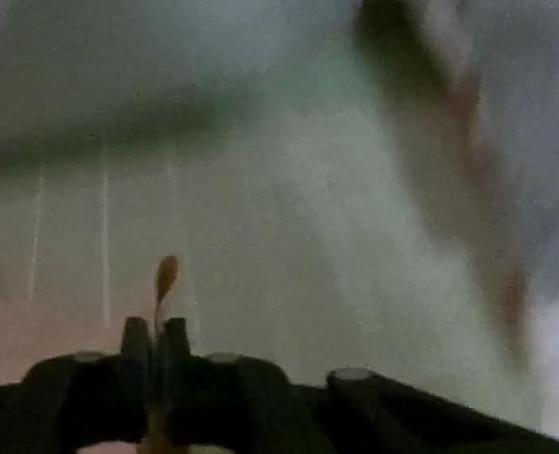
How far is point (448,95) from where the picture was taken in millimeters? -> 359 millimeters.
Hey, which is nearer the camera, point (229,88) or point (7,42)? -> Point (7,42).
Point (244,264) or point (548,5): which one is farther away from the camera? -> Point (244,264).
Point (273,103) closer than point (508,410)? (Y/N) -> N.
